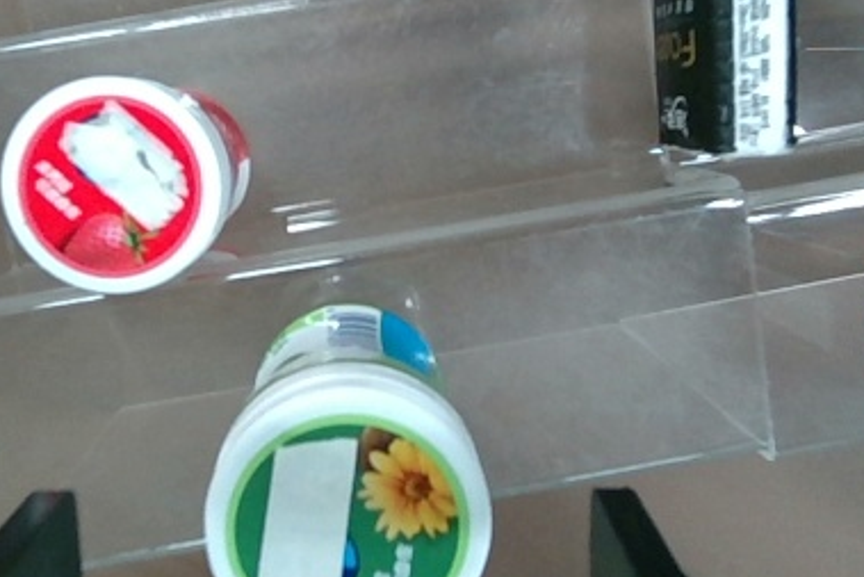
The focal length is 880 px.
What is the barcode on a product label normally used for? Scanning to identify the product
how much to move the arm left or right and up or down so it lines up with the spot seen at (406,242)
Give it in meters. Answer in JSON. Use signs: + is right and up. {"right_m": 0.013, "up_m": 0.028}
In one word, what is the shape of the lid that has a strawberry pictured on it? Round
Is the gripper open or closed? The gripper is open.
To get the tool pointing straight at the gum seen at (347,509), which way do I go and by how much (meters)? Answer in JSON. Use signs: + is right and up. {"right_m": 0.001, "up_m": -0.004}
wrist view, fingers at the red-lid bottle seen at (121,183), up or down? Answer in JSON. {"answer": "up"}
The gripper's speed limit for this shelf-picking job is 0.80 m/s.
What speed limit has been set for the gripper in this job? The gripper's speed limit is set to 0.80 m/s.
